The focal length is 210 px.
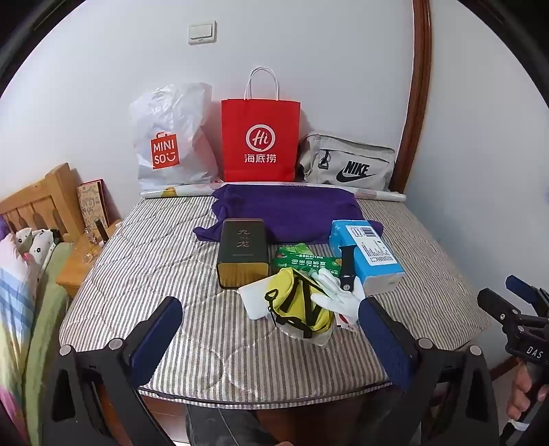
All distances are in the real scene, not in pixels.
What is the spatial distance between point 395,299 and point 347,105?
2.151 ft

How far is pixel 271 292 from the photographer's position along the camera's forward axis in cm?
27.0

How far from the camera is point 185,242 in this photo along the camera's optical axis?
0.433 meters

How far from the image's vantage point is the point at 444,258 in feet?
1.442

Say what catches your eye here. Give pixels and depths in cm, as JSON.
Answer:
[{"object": "purple cloth", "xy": [292, 209], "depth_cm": 54.6}, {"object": "red paper bag", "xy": [259, 137], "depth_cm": 56.7}, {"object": "blue tissue pack", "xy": [367, 254], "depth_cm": 33.8}, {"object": "yellow pouch", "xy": [302, 305], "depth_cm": 28.0}, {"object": "striped mattress", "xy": [171, 274], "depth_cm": 35.8}, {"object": "dark tin", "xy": [242, 252], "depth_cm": 32.1}]

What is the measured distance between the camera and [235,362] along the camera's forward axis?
9.66 inches

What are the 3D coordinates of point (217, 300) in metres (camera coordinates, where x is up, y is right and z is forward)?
(-0.098, -0.086, 0.322)

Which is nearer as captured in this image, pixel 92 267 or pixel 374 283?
pixel 374 283

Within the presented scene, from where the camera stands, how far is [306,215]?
0.523 meters

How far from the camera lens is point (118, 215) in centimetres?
78.1

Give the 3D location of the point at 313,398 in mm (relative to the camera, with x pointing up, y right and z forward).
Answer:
(-211, 56, 219)

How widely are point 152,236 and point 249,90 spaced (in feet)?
1.746

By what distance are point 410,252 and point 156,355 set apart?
54.9 centimetres

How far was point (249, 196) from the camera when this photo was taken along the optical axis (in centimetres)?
57.4

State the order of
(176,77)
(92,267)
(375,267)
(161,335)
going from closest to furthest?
(161,335), (375,267), (92,267), (176,77)

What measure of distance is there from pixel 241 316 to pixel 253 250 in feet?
0.341

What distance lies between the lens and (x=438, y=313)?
0.304m

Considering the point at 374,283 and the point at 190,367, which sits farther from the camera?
the point at 374,283
